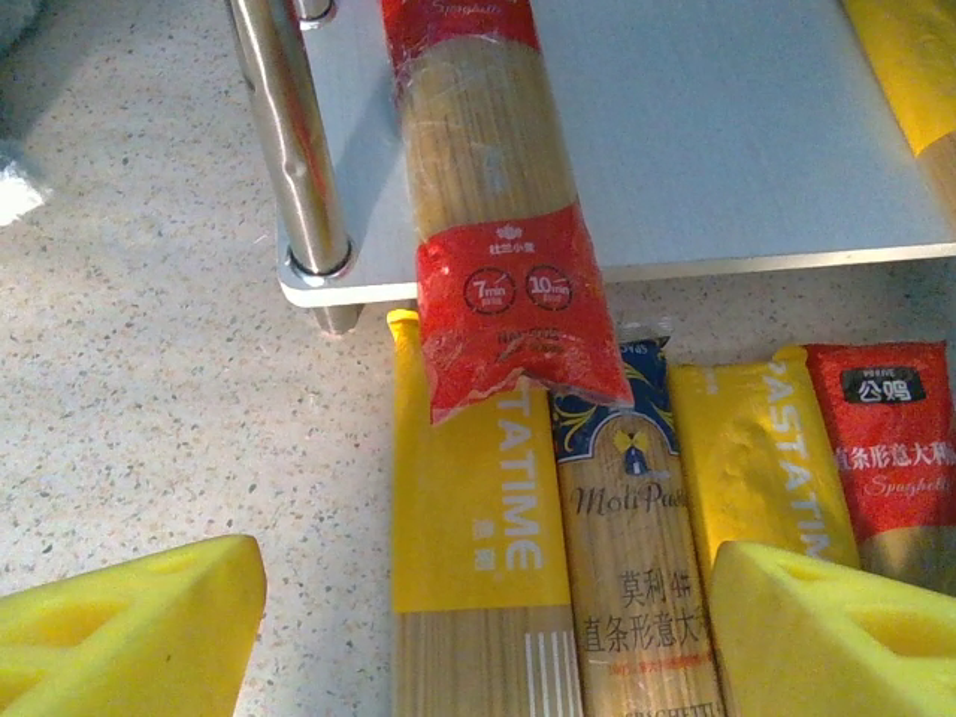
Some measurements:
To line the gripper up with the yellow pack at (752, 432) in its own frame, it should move 136 mm to the right and 96 mm down.
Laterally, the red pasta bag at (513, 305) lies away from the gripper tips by 10 mm to the right.
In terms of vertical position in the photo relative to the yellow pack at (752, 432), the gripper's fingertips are further down.
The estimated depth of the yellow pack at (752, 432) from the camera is 296 mm.
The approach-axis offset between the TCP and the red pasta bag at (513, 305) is 146 mm.
